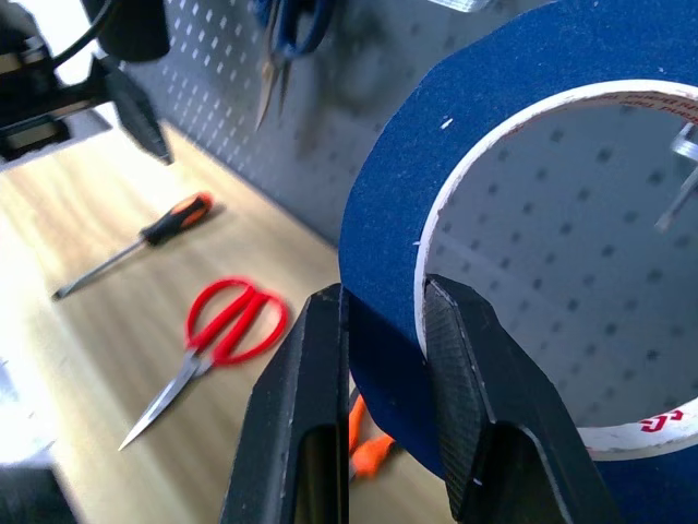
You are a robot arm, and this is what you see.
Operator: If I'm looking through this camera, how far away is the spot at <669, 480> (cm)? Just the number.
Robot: 9.3
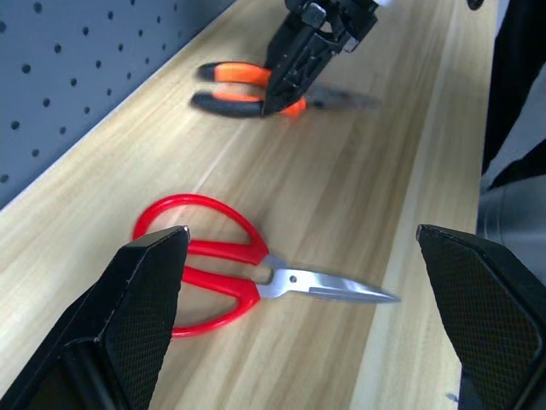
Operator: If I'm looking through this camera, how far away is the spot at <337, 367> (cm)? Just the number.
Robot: 17.8
